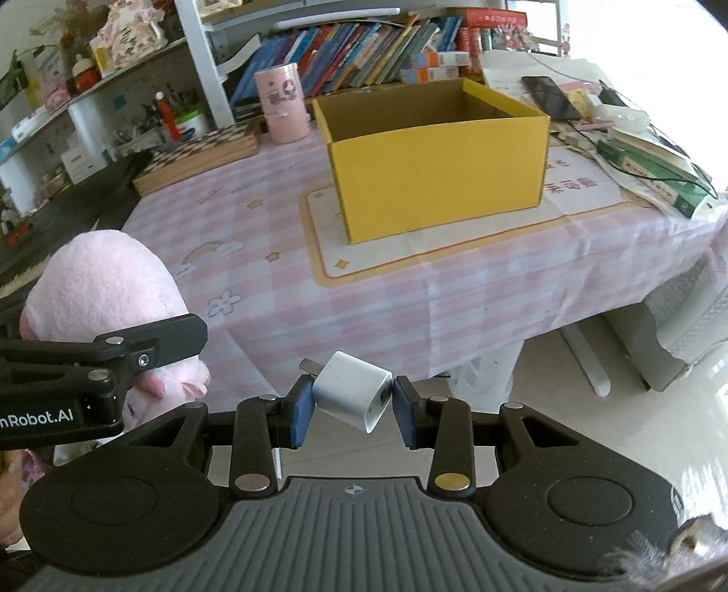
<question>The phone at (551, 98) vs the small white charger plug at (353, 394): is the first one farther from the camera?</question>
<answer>yes</answer>
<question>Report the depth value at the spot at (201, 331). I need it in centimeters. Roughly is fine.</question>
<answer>13</answer>
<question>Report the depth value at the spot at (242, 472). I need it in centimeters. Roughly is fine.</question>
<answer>6</answer>
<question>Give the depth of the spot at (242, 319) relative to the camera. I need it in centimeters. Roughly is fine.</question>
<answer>31</answer>
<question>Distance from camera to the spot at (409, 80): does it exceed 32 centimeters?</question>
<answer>yes</answer>
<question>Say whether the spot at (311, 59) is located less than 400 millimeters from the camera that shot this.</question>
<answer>no</answer>
